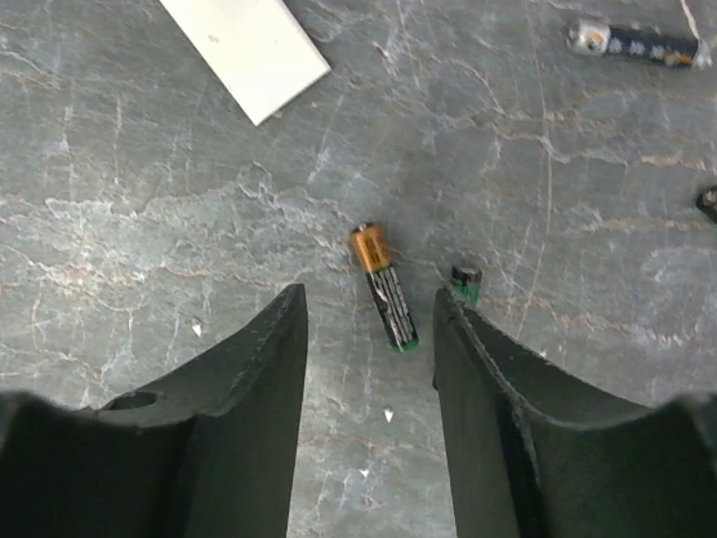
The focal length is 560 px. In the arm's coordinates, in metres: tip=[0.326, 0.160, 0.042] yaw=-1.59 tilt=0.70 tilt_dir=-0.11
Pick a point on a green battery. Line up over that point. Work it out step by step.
Green battery: pixel (715, 200)
Going straight down, the gripper lands at: (365, 269)
Offset right in the picture ≈ 0.114 m
Offset up in the picture ≈ 0.021 m
Picture right, in the arm's axes = (cos(yaw), sin(yaw)) = (cos(-1.59), sin(-1.59)) = (-0.019, -1.000)
Picture up, in the arm's axes = (-sin(yaw), cos(yaw)) = (1.000, -0.019)
Move = offset right × picture right + offset up × picture up = 0.114 × (-0.019, -1.000) + 0.021 × (1.000, -0.019) = (0.019, -0.114) m
Goal = tip + move = (0.326, 0.160) + (0.019, -0.114) = (0.345, 0.046) m
Length of the move = √(0.019² + (-0.114)²) = 0.116 m
Lined up before the move (within 0.02 m)? 0.116 ≥ 0.02, so no
